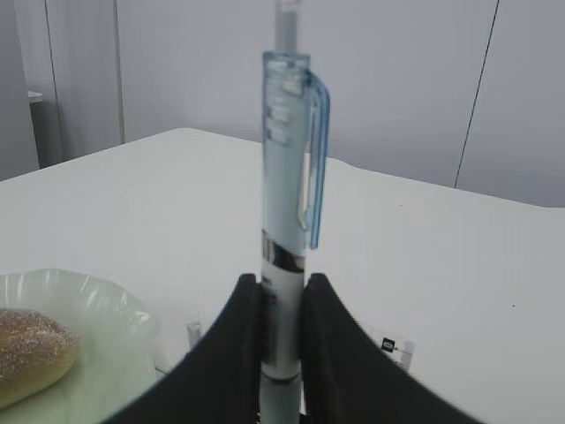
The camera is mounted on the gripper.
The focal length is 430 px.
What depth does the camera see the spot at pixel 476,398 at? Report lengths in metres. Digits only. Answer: 0.343
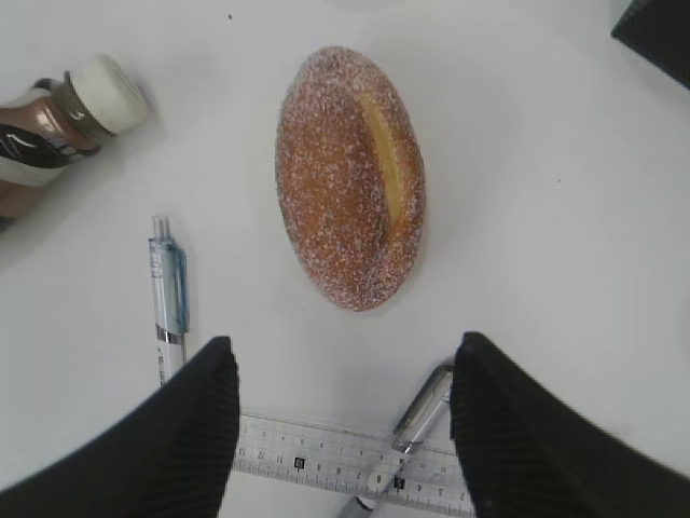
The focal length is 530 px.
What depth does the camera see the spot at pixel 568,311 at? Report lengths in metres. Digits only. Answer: 0.261
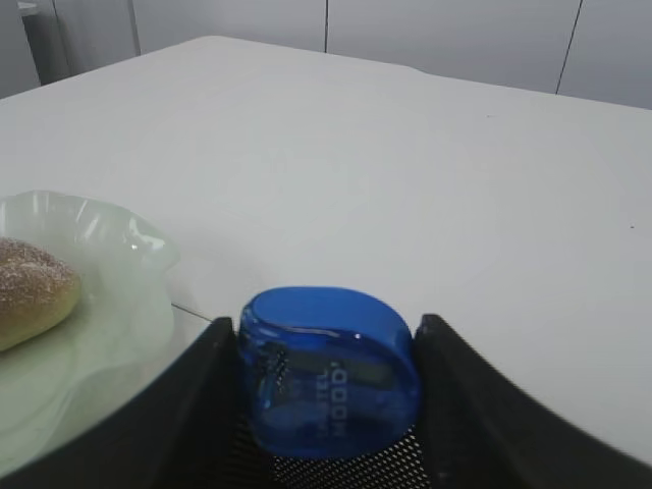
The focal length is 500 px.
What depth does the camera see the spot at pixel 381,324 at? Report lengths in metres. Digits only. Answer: 0.108
